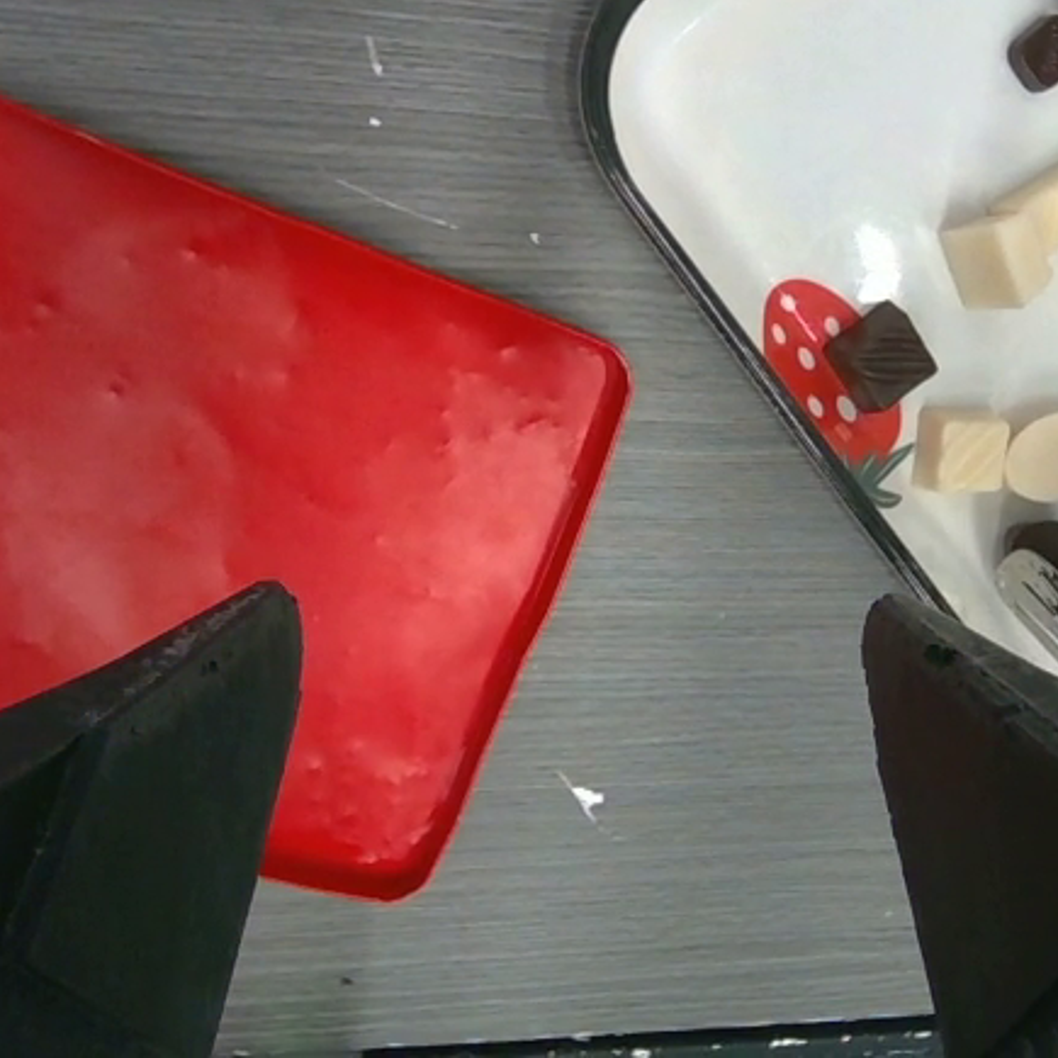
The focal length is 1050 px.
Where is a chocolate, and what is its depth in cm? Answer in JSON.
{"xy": [879, 358], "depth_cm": 32.2}
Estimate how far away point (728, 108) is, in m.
0.310
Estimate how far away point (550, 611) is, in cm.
34.3
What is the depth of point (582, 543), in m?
0.340
